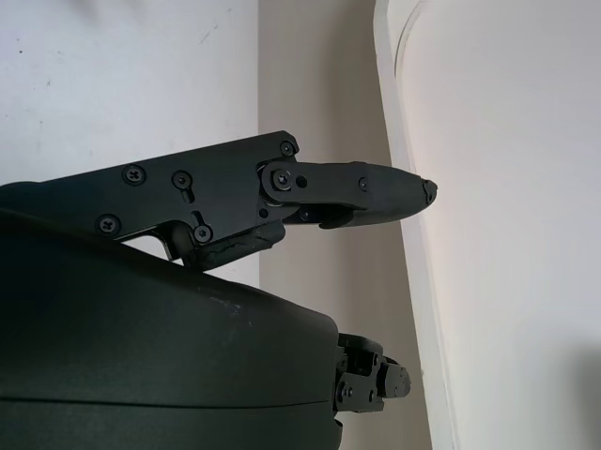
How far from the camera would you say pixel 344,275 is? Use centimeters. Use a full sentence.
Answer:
Seen from the camera, pixel 344,275 lies at a depth of 73.4 cm.
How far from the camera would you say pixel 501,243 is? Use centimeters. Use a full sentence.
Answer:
Seen from the camera, pixel 501,243 lies at a depth of 69.1 cm.
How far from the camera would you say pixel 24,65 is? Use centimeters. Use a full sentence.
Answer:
Seen from the camera, pixel 24,65 lies at a depth of 29.8 cm.
